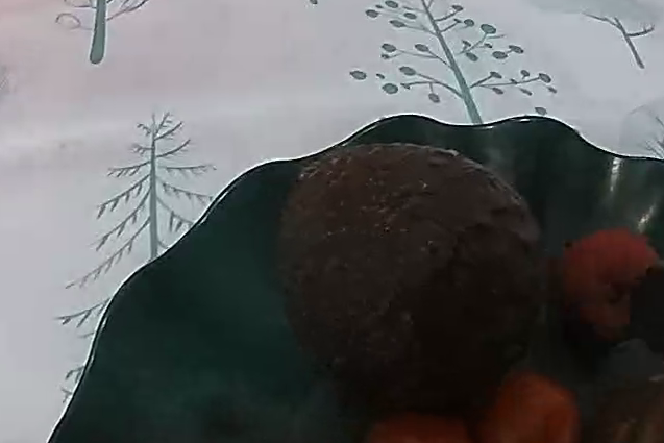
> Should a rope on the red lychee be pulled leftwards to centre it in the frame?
yes
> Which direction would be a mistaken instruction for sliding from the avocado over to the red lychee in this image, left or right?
left
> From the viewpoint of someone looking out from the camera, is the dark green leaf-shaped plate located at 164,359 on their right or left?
left
